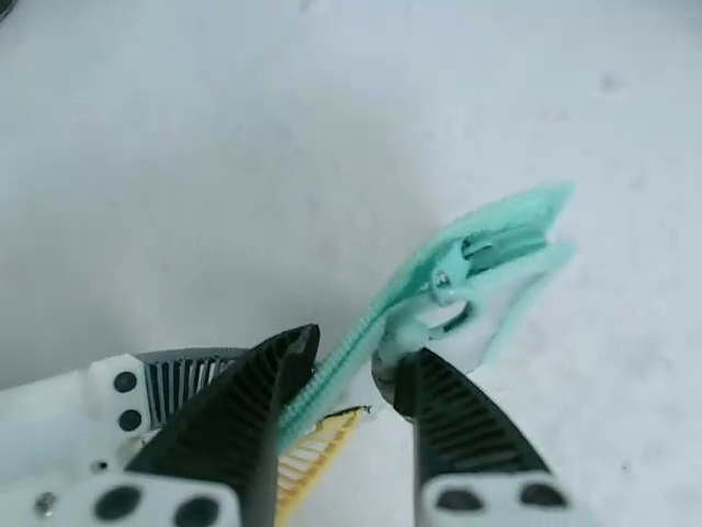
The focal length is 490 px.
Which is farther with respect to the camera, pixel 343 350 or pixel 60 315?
pixel 60 315

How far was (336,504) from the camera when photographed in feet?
0.955

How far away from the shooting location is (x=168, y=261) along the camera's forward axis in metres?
0.313

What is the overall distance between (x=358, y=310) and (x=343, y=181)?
0.269 ft

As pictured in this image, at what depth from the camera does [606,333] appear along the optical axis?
295mm

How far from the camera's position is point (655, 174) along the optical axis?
305 millimetres

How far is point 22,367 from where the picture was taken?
30.7cm

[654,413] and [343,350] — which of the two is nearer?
[343,350]

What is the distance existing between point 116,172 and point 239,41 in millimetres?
118

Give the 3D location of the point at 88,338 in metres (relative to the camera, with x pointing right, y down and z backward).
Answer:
(-0.170, 0.046, -0.308)

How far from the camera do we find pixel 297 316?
0.305 metres

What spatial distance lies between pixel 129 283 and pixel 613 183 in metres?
0.307

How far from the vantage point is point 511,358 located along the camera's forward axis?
0.296 meters

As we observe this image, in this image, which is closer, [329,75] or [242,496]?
[242,496]

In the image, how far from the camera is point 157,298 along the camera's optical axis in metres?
0.310

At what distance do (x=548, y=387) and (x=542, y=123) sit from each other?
0.162 meters

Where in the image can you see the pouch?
(483,247)

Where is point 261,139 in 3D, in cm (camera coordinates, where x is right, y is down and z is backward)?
(-6.5, -8.0, -32.0)
